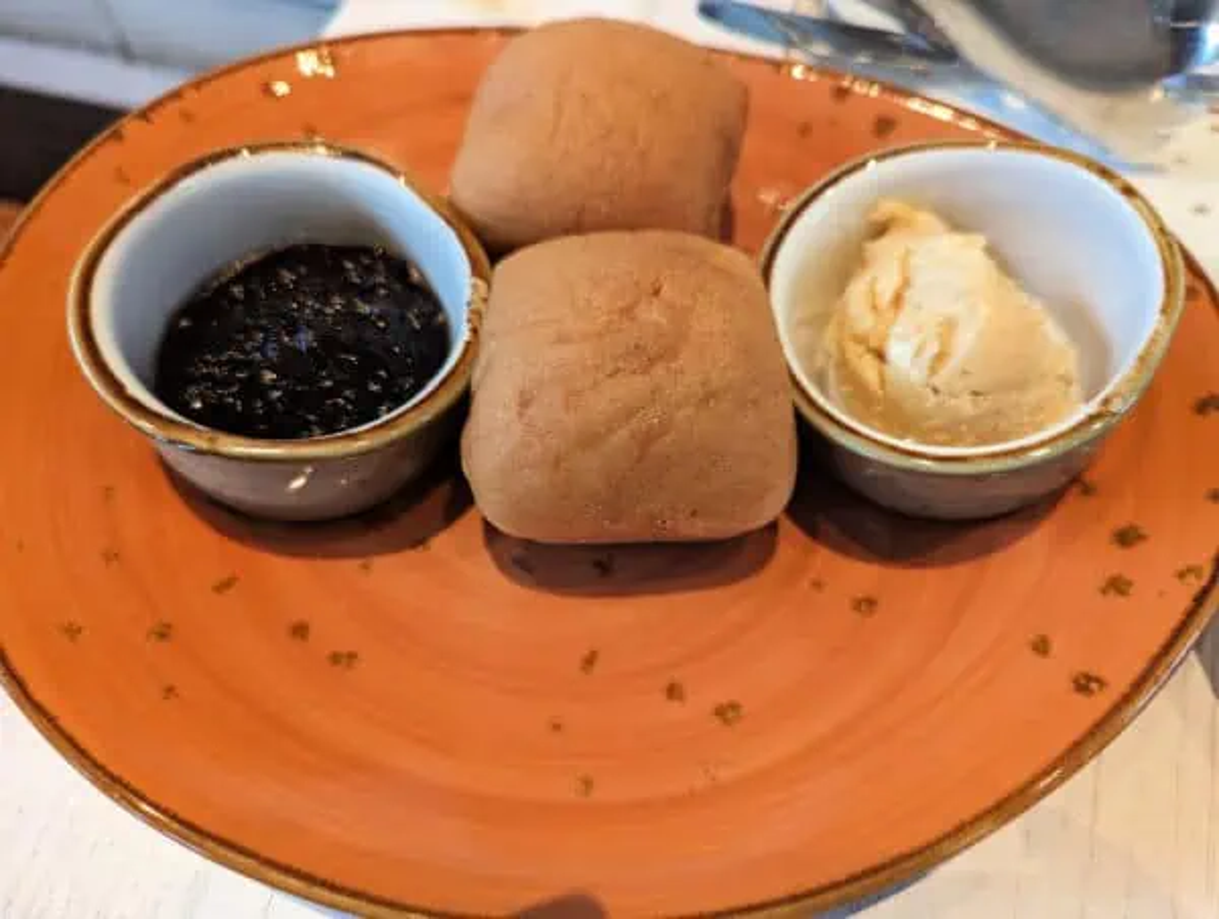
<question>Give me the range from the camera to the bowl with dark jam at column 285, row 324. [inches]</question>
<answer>It's 13.2 in away.</answer>
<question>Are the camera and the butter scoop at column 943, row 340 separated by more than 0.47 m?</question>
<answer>no</answer>
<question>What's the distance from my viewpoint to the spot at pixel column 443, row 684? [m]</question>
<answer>It's about 0.311 m away.</answer>
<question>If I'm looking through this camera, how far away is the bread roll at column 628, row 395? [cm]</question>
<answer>Around 30.2 cm.</answer>
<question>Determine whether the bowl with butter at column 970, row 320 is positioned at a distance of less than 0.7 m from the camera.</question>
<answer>yes</answer>
